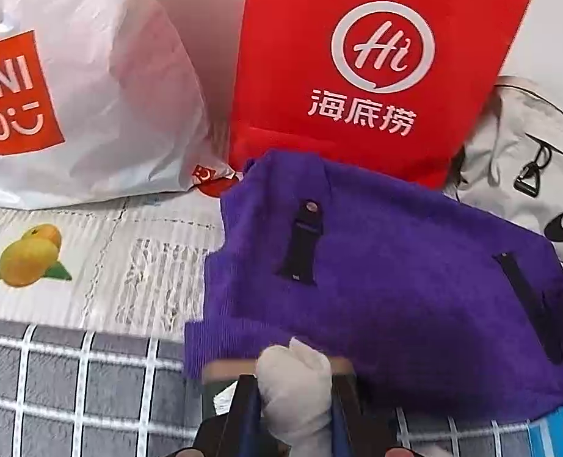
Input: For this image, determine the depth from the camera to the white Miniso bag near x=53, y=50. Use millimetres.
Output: 177
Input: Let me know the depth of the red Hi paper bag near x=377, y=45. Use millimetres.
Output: 275
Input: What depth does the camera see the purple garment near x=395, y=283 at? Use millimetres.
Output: 304
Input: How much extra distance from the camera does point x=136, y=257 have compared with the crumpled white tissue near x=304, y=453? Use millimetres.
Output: 181
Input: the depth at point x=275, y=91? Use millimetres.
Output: 314
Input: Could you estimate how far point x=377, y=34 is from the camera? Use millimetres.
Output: 268
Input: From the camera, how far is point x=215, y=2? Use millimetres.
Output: 342
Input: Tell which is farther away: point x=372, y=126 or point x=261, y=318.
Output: point x=372, y=126
